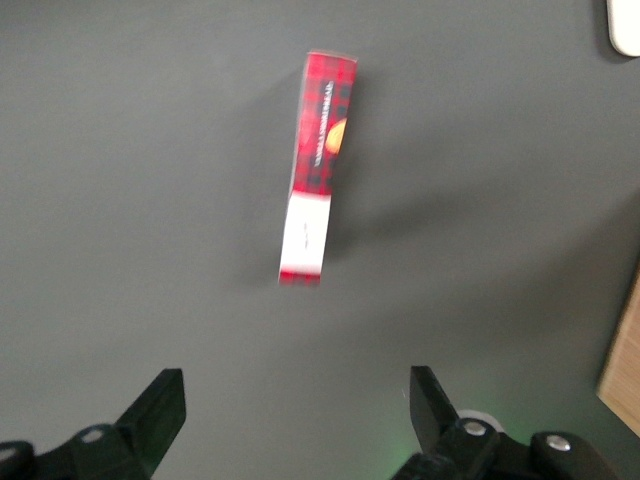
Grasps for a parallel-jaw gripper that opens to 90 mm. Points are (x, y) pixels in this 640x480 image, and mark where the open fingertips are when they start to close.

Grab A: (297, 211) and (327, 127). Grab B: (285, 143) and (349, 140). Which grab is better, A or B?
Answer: B

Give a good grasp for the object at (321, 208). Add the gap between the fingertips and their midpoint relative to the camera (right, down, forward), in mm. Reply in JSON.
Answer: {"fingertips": [[282, 169], [339, 178]], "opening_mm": 57, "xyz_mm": [-11, -70, 378]}

